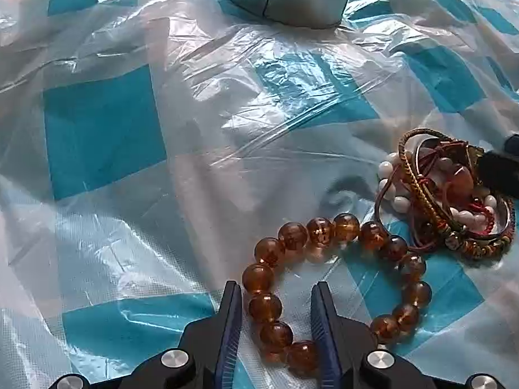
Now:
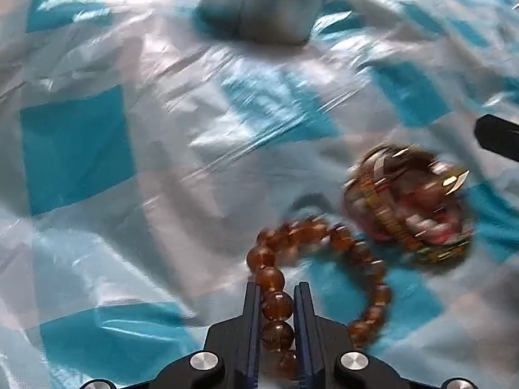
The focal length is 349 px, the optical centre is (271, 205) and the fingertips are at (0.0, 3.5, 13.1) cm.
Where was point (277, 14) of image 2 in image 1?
out of view
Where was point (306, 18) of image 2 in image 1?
[337, 1]
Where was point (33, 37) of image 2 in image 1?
[55, 19]
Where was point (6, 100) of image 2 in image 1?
[28, 81]
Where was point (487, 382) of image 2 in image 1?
out of view
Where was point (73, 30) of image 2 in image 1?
[97, 11]
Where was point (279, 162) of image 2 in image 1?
[315, 144]
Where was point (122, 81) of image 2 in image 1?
[149, 61]
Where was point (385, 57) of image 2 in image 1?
[417, 42]
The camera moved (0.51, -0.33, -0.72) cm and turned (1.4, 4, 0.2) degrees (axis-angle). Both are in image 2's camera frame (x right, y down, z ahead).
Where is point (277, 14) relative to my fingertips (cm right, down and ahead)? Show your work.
In image 1: out of view, so can't triangulate
Estimated depth ≈ 22.3 cm
Right of the camera ≈ 0.4 cm
Down from the camera ≈ -13.6 cm
From the fingertips = (right, down, depth) − fingertips = (0.4, -13.6, 22.3) − (0.0, 3.5, 13.1) = (0.4, -17.1, 9.2) cm
Between the fingers? no
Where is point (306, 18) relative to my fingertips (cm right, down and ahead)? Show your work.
In image 1: (337, 1)
Lens distortion: too large to triangulate
Estimated depth ≈ 23.5 cm
Right of the camera ≈ 2.6 cm
Down from the camera ≈ -14.1 cm
From the fingertips = (right, down, depth) − fingertips = (2.6, -14.1, 23.5) − (0.0, 3.5, 13.1) = (2.6, -17.6, 10.4) cm
Between the fingers? no
